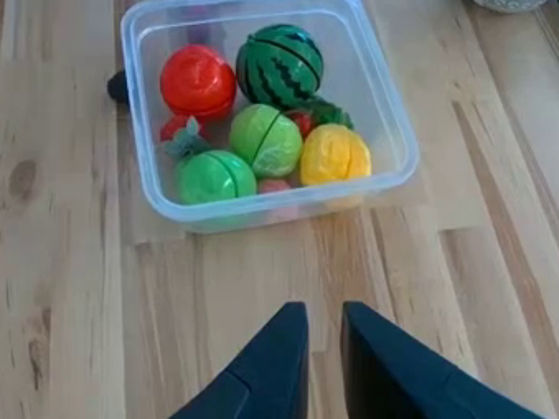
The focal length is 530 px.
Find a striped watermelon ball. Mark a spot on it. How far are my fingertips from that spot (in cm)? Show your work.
Where the fingertips would meet: pixel (324, 323), depth ~ 10.9 cm
Striped watermelon ball: pixel (279, 65), depth ~ 37.9 cm
Forward = object depth - fingertip depth = 37.9 - 10.9 = 27.0 cm
Right of the fingertips ~ -0.6 cm
Down from the fingertips ~ -13.8 cm
Distance = sqrt(forward**2 + right**2 + down**2) = sqrt(27.0**2 + (-0.6)**2 + (-13.8)**2) = 30.3 cm
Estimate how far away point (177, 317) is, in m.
0.360
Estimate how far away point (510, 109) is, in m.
0.467
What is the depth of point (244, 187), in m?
0.366
